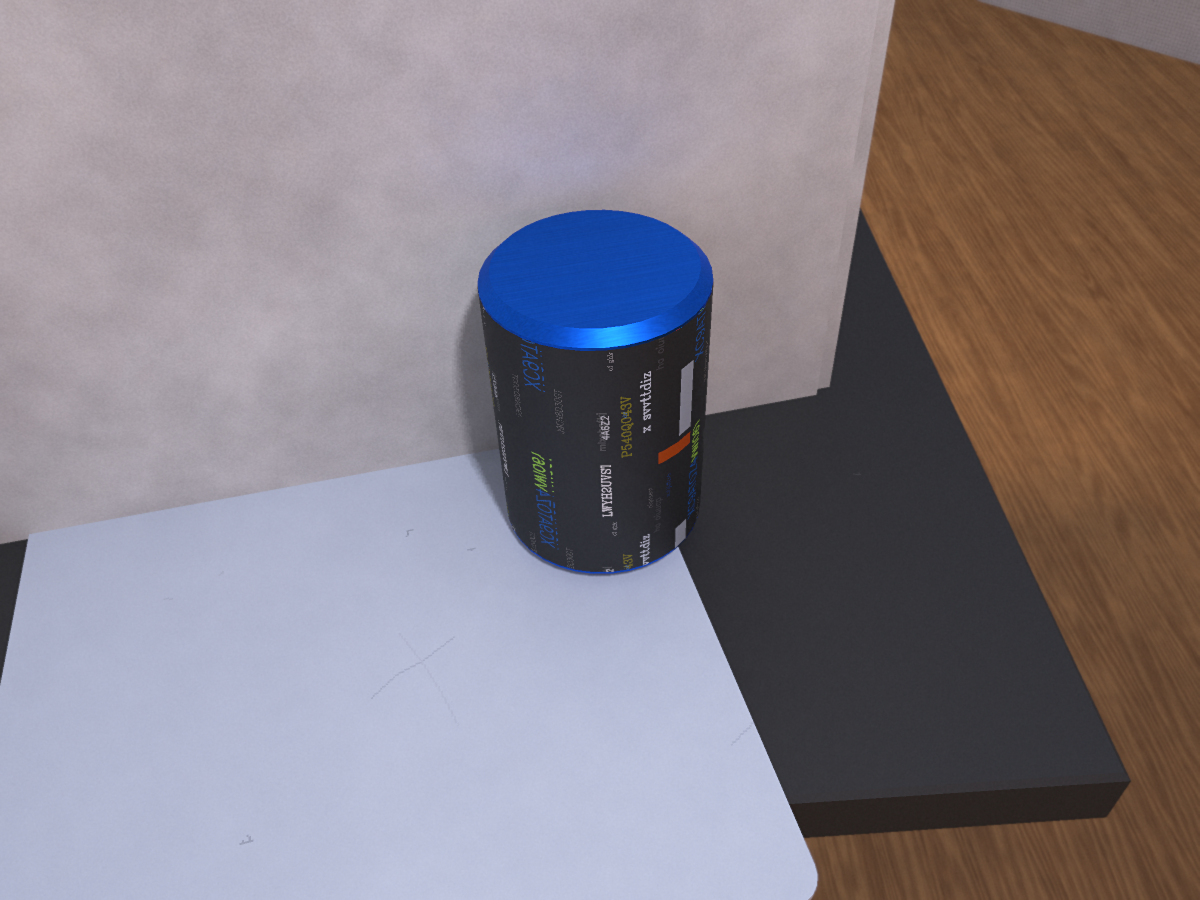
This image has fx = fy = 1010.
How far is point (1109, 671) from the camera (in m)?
1.317
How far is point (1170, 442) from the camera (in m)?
1.621
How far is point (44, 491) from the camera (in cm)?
37.6
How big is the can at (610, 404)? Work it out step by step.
Real span ~ 12.6 cm
Edges: (585, 210), (633, 569)
Span in pixels = sqrt((633 - 585)**2 + (569 - 210)**2) = 362 px
